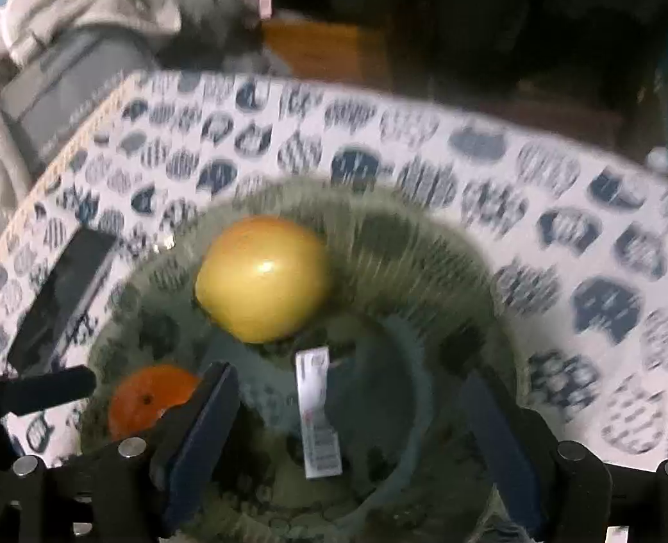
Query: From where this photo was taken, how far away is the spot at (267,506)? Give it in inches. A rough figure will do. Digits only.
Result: 8
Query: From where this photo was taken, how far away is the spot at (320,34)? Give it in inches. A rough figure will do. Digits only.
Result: 27
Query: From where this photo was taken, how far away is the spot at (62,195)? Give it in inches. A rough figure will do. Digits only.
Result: 15
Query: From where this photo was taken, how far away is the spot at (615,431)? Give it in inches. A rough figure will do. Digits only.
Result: 6
